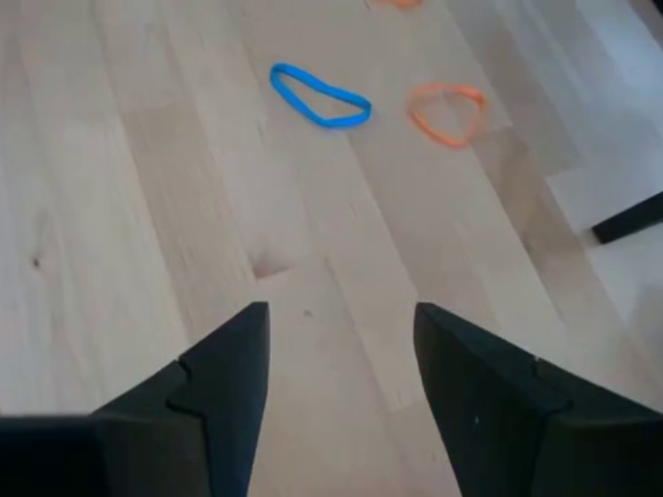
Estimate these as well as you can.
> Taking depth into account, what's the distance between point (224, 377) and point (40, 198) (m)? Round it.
Approx. 0.24 m.
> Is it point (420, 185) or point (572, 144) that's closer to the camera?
Point (420, 185).
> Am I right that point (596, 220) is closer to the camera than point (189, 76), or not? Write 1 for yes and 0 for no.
0
